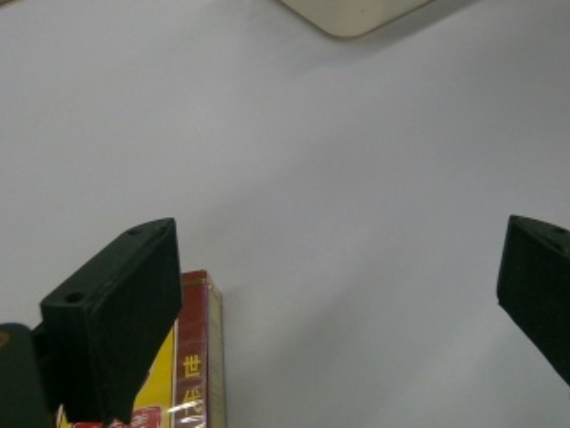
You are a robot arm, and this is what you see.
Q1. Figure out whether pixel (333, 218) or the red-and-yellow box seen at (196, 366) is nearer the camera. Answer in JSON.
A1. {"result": "red-and-yellow box seen at (196, 366)"}

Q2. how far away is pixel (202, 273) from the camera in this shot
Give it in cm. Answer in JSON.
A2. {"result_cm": 14.6}

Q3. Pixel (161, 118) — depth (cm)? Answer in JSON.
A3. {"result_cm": 23.5}

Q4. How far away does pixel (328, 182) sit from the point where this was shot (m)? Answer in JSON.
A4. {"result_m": 0.194}

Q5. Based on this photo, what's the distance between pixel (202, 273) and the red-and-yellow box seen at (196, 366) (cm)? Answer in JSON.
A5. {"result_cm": 3.4}

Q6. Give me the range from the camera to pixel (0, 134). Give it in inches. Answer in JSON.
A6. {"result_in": 9.6}

